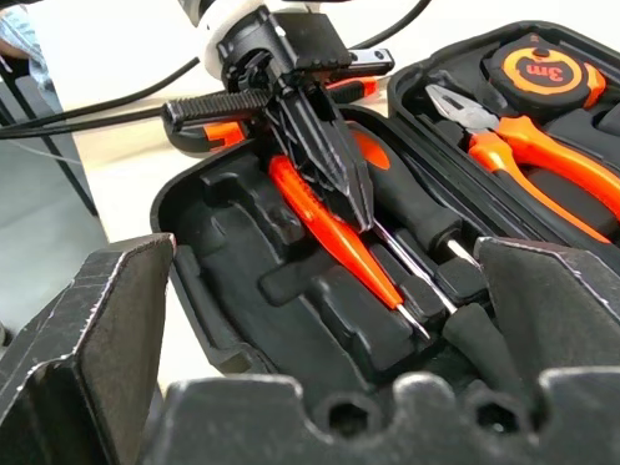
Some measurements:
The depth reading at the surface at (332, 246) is 0.235 meters.
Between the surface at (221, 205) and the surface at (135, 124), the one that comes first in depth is the surface at (221, 205).
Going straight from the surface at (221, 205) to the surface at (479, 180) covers 0.134 meters.
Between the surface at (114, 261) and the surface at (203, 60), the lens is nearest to the surface at (114, 261).
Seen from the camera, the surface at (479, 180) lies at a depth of 0.248 meters.
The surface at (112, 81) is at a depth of 0.358 meters.
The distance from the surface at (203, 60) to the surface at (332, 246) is 0.116 meters.
